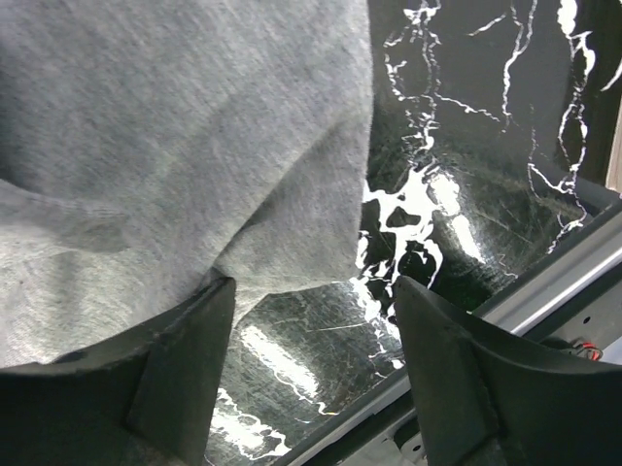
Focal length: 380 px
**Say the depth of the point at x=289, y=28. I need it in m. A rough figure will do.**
The camera is 0.12 m from the point at x=289, y=28.

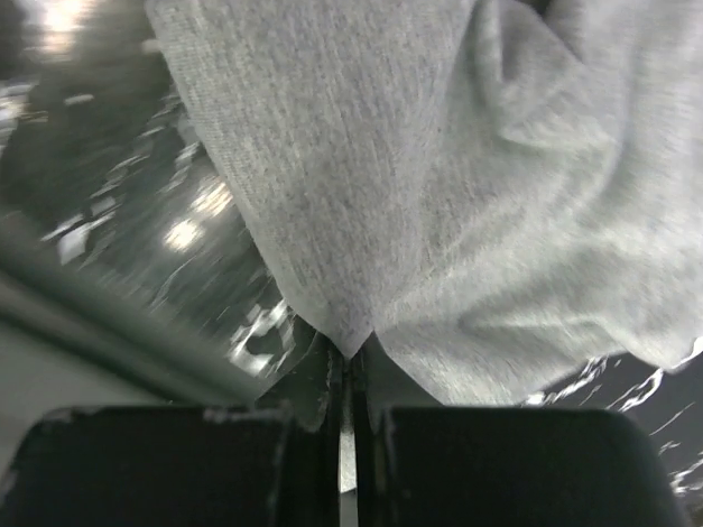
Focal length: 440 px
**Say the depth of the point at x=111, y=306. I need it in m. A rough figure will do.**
The camera is 0.18 m from the point at x=111, y=306.

